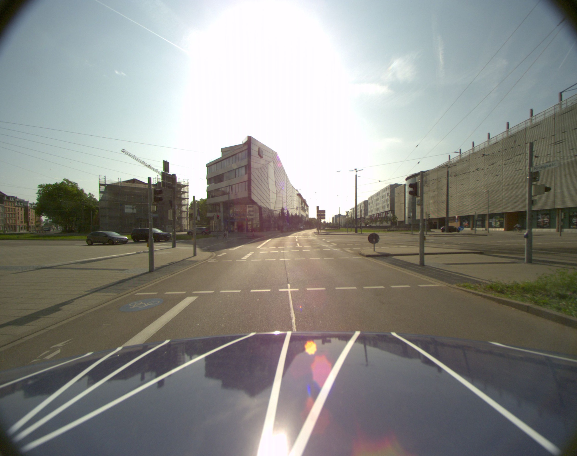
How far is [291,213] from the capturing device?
7425 cm

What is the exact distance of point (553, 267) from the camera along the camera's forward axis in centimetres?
746

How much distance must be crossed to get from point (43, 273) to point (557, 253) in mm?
24276

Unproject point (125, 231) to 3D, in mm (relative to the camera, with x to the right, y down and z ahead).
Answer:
(-44376, 318, 54788)

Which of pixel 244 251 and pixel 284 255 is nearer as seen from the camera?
pixel 284 255

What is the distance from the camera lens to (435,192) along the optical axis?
78.3m

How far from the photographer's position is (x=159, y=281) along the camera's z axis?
6756mm

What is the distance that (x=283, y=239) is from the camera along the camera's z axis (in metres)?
23.9

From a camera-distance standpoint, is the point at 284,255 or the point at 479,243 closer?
the point at 284,255

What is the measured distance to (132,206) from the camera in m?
54.7

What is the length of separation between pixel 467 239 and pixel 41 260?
34991mm

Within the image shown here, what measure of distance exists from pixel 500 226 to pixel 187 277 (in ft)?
227

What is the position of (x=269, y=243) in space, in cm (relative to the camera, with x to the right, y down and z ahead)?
(-201, 129, 2053)

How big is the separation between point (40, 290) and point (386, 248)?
16283 mm

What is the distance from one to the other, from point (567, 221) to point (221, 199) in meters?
70.0

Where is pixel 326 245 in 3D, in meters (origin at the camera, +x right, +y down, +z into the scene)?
(3.11, 1.32, 17.14)

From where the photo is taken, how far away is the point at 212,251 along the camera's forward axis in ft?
49.8

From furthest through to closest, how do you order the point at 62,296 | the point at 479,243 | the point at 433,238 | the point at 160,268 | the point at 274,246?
the point at 433,238 > the point at 479,243 > the point at 274,246 > the point at 160,268 > the point at 62,296

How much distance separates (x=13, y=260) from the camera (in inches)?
410

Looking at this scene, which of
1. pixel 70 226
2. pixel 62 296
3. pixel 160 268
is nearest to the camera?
pixel 62 296

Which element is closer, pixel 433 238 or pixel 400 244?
pixel 400 244

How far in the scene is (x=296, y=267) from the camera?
8.54 m

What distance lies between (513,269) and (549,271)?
2.67 ft
